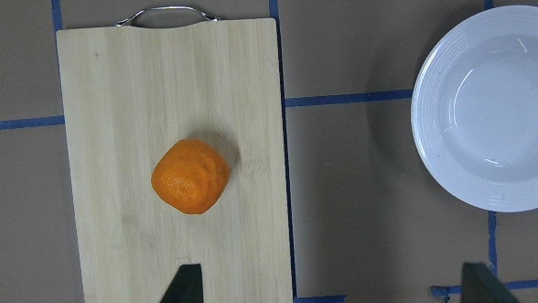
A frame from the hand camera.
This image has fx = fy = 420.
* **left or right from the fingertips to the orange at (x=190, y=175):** Left.
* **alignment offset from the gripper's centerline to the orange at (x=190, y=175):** Left 11.8 cm, down 2.4 cm.
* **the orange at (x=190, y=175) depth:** 42.8 cm.
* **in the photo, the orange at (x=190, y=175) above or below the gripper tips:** Above.
